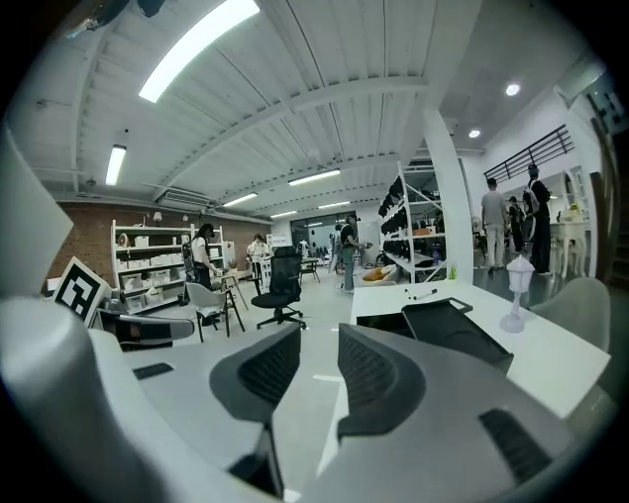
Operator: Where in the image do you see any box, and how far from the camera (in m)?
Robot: (449,331), 0.22 m
